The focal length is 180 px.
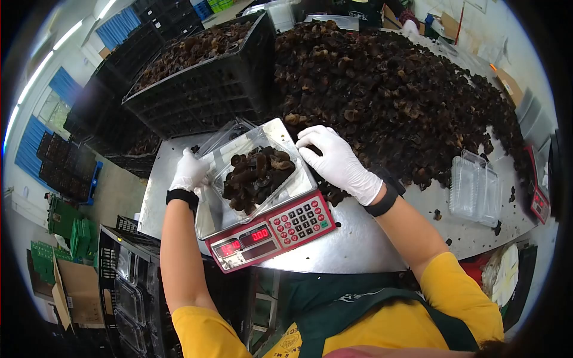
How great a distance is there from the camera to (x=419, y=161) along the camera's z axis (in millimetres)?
403

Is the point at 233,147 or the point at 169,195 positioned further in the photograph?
the point at 233,147

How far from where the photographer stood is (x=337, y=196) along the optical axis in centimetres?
44.4

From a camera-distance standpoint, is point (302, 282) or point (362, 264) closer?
point (362, 264)

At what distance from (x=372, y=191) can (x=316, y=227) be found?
17.2 cm

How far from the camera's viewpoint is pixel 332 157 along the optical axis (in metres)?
0.276

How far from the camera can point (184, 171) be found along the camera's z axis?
1.066 feet

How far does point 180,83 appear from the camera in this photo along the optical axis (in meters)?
0.423

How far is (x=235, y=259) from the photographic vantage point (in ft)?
1.305

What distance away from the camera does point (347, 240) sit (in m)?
0.405

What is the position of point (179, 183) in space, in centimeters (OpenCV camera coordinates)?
(-19.3, 1.5, 30.1)

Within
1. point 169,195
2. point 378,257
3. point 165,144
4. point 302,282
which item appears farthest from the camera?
point 165,144

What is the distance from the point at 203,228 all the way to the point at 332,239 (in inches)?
12.11

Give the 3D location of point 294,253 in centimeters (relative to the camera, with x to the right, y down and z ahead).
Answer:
(2.7, 19.5, 42.7)

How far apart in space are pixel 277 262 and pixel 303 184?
21.9 cm

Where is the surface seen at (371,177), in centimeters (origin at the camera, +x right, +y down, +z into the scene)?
(14.0, 0.4, 26.8)

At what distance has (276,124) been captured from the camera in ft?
1.490

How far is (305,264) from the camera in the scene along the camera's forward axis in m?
0.409

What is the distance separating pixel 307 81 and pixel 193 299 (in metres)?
0.582

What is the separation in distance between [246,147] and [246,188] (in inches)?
5.37

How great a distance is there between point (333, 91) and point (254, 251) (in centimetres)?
47.7

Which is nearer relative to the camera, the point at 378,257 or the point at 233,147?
the point at 378,257

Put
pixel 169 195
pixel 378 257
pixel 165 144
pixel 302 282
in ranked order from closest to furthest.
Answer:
pixel 169 195, pixel 378 257, pixel 302 282, pixel 165 144
